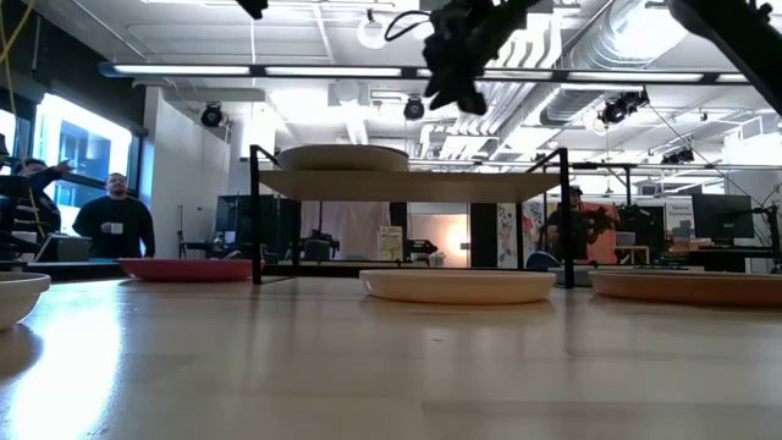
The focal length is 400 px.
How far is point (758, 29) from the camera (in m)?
0.428
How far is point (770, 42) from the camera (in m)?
0.421
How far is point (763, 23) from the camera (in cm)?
42.6
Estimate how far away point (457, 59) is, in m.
0.584
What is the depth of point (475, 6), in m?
0.660
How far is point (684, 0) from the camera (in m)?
0.460
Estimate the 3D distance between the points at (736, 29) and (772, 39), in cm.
3.5
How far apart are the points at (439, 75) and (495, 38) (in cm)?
11.1
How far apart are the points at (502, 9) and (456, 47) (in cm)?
12.1
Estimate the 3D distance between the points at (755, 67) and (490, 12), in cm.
35.0
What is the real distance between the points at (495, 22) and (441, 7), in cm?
10.6
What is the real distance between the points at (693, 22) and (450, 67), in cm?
29.7
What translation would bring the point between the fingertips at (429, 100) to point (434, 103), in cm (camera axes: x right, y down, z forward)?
0.8, 0.2, 0.7
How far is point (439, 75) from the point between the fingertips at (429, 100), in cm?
3.9
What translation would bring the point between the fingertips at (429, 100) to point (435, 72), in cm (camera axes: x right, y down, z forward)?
0.9, -4.1, -0.4
